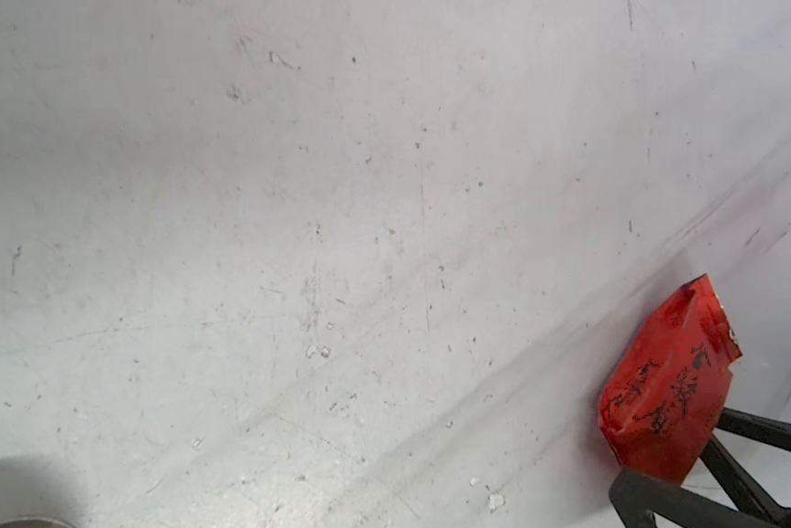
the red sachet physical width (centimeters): 4.7
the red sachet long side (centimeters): 8.0
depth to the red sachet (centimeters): 25.8
